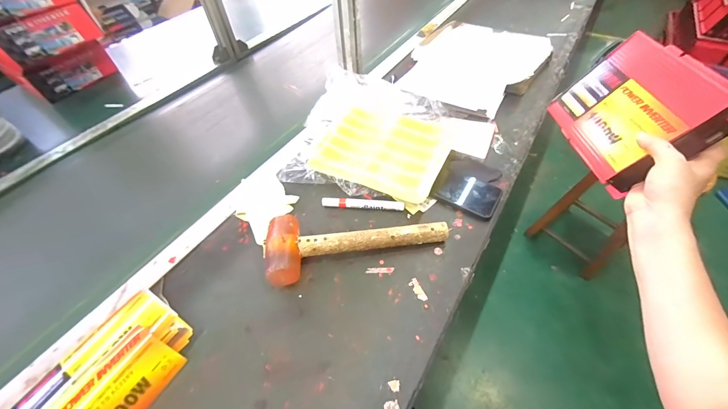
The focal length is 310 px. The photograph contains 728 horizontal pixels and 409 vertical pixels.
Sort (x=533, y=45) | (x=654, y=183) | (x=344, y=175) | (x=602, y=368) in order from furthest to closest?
1. (x=602, y=368)
2. (x=533, y=45)
3. (x=344, y=175)
4. (x=654, y=183)

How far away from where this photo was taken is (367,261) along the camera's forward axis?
1.577ft

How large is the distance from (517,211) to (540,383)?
0.64 meters

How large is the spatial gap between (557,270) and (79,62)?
164.1cm

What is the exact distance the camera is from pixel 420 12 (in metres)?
1.47

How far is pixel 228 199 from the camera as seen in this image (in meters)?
0.56

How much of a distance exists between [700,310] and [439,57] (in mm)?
698

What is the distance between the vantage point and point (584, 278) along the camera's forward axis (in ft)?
3.71

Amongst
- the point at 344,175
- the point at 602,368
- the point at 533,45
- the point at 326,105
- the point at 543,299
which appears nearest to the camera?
the point at 344,175

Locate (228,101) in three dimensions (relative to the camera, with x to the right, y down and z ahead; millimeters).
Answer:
(-327, -249, 739)

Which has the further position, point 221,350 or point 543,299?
point 543,299

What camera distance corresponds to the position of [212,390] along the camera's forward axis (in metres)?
0.38

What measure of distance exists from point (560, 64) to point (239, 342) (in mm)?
973

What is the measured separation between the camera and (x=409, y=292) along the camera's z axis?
17.66 inches

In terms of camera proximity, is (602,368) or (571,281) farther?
(571,281)

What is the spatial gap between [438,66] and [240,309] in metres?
0.70

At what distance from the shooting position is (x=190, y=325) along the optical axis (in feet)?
1.41

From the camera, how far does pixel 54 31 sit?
0.68 m

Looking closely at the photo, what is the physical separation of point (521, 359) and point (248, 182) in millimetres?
1022

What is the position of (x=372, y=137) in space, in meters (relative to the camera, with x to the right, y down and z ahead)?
(0.016, -0.126, 0.580)

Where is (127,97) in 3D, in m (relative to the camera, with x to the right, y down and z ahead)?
(-0.675, -0.305, 0.873)

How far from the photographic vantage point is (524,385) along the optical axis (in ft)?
3.19

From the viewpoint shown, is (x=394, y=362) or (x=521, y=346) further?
(x=521, y=346)
